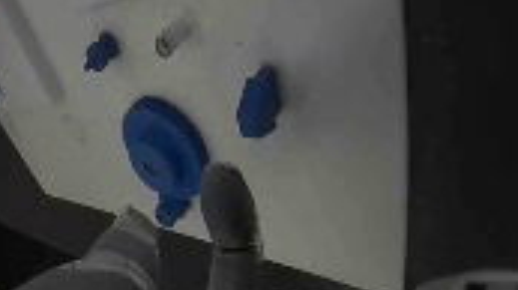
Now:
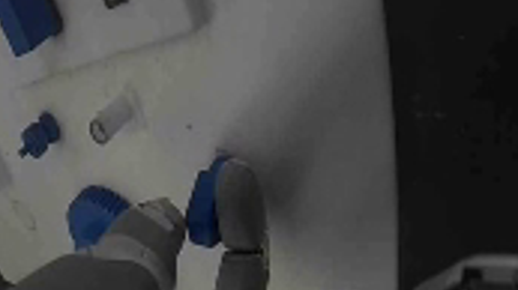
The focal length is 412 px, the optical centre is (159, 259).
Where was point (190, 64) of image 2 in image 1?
out of view
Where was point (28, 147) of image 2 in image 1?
[91, 62]
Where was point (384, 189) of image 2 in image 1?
[399, 100]
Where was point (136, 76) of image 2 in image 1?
[195, 1]
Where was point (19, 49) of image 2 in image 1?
out of view
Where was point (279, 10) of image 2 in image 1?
out of view
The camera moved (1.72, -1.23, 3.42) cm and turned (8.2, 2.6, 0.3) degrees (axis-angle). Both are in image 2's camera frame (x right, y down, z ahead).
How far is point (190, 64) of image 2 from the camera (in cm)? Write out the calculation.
Same point in image 1: out of view, so can't triangulate
Depth by eye: about 13.6 cm
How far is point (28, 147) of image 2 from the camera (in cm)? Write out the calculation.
Same point in image 1: (91, 62)
Lens distortion: too large to triangulate
Depth by eye: about 20.2 cm
